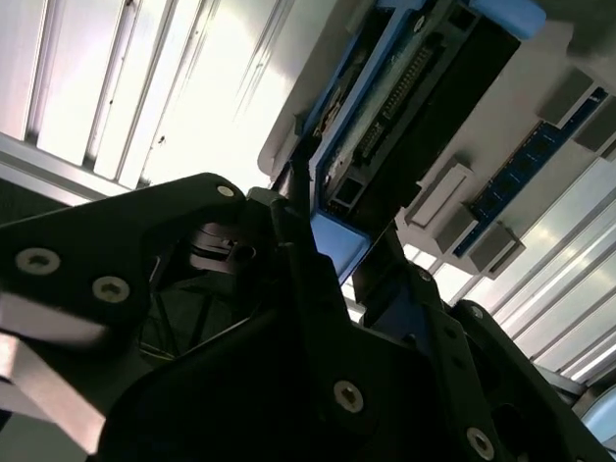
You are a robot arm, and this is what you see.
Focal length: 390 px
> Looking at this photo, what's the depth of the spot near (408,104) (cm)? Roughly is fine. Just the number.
11
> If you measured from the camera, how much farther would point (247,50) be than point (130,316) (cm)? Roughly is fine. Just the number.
18
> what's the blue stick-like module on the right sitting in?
It's sitting in a grey holder with raised blocks at its ends.
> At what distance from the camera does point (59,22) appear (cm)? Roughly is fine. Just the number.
23
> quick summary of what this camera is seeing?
A black robot gripper is reaching toward a blue-and-black part with electronic connectors, with a blue memory-like module in a grey holder nearby, over a ridged metal surface.
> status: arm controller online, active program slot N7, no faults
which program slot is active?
Slot N7
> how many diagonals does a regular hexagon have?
A regular hexagon has nine diagonals.
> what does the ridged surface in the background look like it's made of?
Shiny metal, probably aluminium
